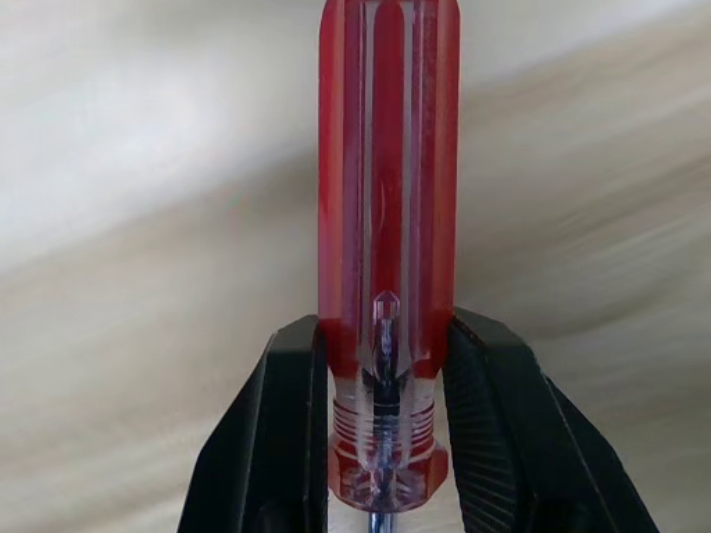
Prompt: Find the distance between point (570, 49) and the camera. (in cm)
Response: 12.2

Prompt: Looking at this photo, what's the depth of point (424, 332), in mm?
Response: 90

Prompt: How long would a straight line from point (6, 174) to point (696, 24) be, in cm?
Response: 16.5

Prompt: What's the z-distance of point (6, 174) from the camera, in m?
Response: 0.133

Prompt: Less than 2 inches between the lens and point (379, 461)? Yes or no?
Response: no

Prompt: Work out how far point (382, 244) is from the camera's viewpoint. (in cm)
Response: 8.6

